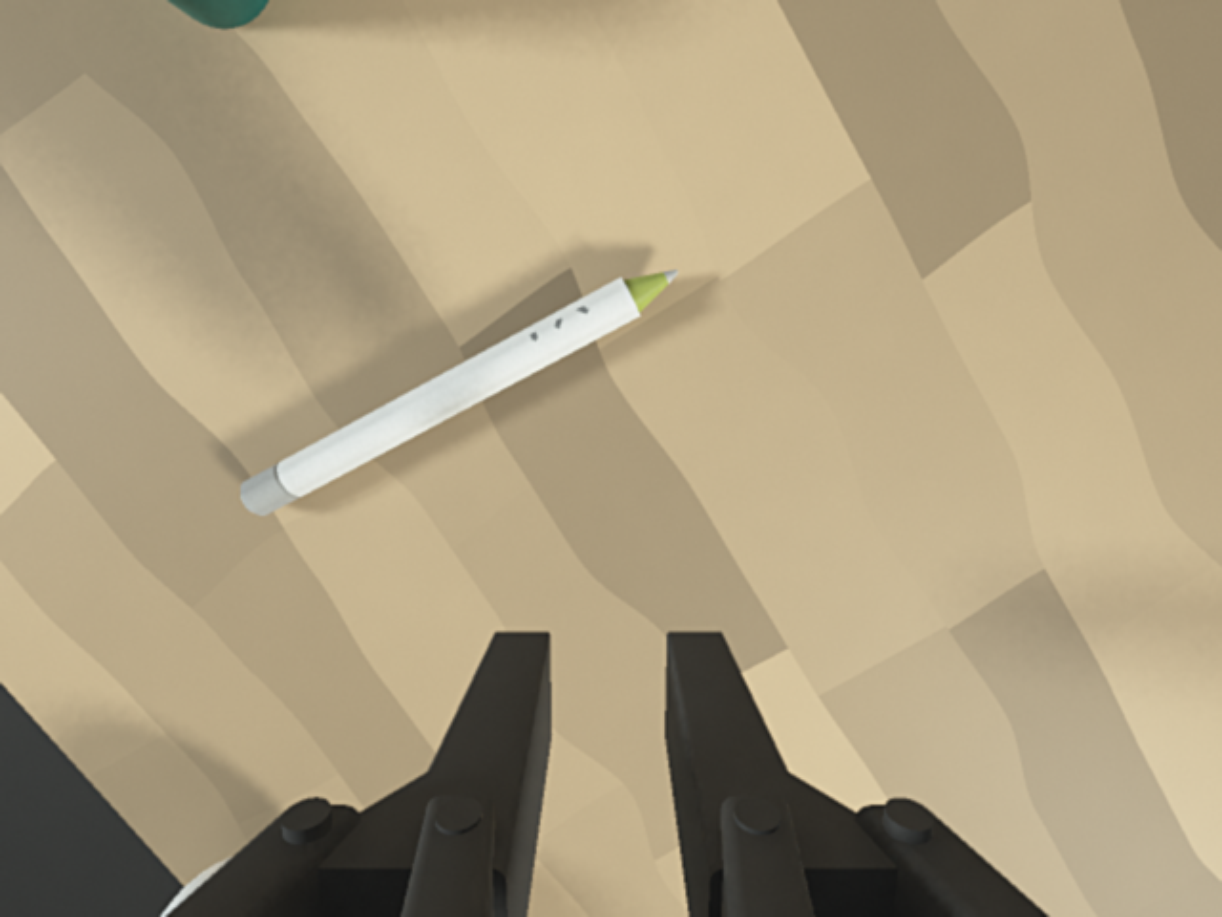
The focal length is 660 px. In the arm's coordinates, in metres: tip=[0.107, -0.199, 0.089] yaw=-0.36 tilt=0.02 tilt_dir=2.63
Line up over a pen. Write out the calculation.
Pen: pixel (453, 392)
Spot straight below the gripper: (612, 567)
Error right in the picture ≈ -0.035 m
Error up in the picture ≈ 0.045 m
Picture right, in the arm's axes = (cos(yaw), sin(yaw)) = (cos(-0.36), sin(-0.36)) = (0.936, -0.352)
Picture up, in the arm's axes = (-sin(yaw), cos(yaw)) = (0.352, 0.936)
Move = error right × picture right + error up × picture up = -0.035 × (0.936, -0.352) + 0.045 × (0.352, 0.936) = (-0.017, 0.054) m
Goal = tip + move = (0.107, -0.199) + (-0.017, 0.054) = (0.090, -0.145) m
Distance to move = √((-0.017)² + 0.054²) = 0.057 m
Lined up to begin with (within 0.02 m)? 0.057 ≥ 0.02, so no
